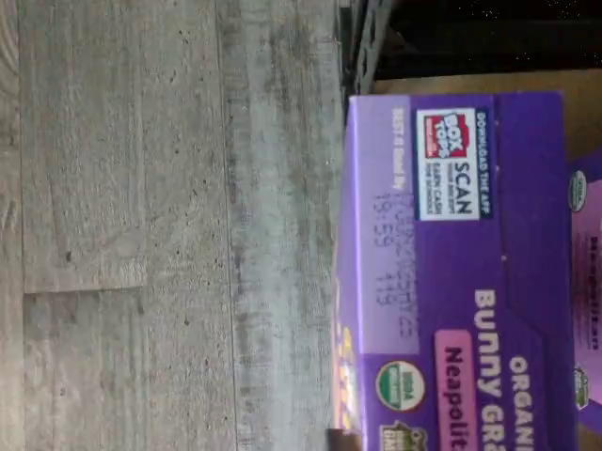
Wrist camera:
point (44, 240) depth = 39.4 cm
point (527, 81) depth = 32.5 cm
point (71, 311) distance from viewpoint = 39.0 cm
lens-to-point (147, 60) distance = 40.5 cm
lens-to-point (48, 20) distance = 40.7 cm
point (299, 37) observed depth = 40.8 cm
